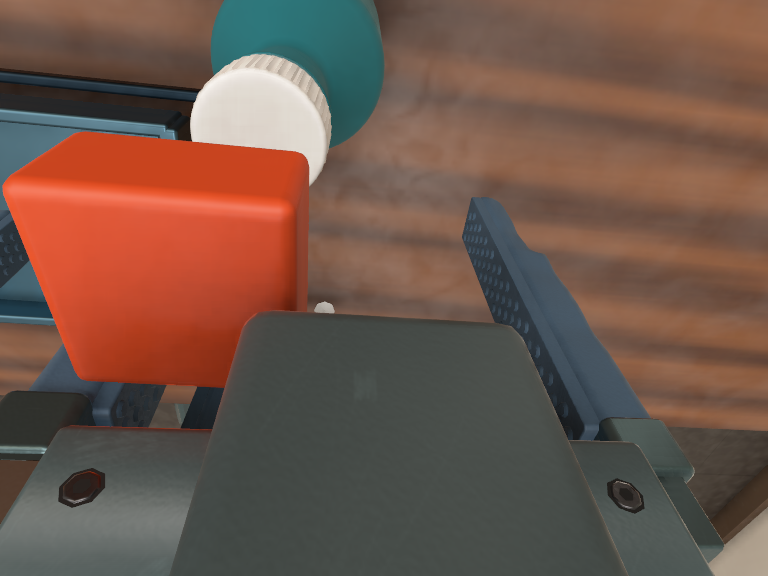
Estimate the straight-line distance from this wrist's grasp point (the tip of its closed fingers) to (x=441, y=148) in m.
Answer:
0.140

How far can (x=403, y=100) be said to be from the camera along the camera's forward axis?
268 mm

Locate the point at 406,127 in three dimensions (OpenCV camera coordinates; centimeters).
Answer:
(1.3, -9.5, 27.8)

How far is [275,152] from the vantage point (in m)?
0.064

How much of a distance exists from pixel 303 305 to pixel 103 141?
0.034 meters

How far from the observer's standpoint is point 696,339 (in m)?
0.389

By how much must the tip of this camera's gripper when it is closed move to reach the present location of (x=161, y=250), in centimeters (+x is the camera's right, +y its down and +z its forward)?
(-1.6, 2.4, -11.1)

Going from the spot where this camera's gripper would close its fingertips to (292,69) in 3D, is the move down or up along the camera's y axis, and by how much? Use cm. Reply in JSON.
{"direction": "up", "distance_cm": 2.2}

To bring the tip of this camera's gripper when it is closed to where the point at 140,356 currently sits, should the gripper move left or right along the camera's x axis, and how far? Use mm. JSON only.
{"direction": "left", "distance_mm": 23}

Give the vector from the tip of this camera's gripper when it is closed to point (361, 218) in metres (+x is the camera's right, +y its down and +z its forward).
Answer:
(-0.005, -0.018, 0.147)

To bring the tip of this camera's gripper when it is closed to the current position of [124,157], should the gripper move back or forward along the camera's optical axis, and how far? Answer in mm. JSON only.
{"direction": "back", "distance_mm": 109}

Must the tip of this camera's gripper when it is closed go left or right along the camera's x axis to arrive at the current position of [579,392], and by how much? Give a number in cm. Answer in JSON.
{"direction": "right", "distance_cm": 4.9}

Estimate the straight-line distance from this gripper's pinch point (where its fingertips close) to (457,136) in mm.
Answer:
143

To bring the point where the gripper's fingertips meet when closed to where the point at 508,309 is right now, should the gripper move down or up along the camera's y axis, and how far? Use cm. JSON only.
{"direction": "down", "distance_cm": 3.4}

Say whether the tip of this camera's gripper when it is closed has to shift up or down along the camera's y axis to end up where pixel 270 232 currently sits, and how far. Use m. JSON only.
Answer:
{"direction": "down", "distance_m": 0.022}

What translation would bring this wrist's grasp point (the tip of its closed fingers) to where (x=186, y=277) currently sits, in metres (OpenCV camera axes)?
(-0.014, 0.027, -0.109)

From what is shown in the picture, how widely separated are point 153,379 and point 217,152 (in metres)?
0.034

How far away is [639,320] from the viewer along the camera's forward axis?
0.375 m

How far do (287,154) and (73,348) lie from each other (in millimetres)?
39

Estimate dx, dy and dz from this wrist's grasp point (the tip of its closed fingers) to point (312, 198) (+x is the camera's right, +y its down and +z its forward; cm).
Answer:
(-3.6, -3.0, 13.7)
